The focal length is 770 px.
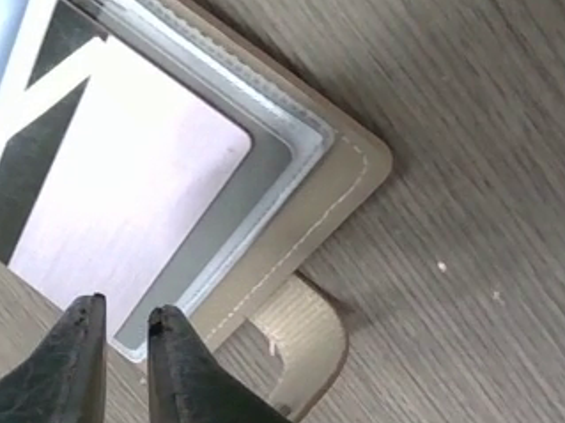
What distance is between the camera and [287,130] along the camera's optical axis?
0.15 metres

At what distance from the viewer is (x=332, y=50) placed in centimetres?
14.4

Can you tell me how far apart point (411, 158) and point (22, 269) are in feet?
0.36

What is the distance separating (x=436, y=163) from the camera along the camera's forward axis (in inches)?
5.91

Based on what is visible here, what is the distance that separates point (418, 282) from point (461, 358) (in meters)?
0.02

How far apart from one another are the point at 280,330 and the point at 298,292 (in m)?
0.01

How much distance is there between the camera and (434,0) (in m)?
0.13

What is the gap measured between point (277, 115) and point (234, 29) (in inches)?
0.74

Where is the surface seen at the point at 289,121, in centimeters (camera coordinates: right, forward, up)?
(0.1, 14.9, 1.7)

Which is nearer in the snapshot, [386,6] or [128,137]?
[386,6]

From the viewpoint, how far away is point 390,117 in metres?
0.15

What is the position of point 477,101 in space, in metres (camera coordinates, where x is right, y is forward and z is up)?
(0.033, 0.141, 0.019)

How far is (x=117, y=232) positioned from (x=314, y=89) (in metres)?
0.06

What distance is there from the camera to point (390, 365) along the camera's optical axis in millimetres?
183

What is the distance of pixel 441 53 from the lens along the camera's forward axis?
5.44 inches

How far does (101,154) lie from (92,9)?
0.109 ft

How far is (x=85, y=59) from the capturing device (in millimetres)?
153

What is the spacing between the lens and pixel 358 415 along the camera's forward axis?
197 mm

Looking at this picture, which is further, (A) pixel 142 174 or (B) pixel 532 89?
(A) pixel 142 174

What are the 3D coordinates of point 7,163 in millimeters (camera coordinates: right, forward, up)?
(-67, 178, 12)
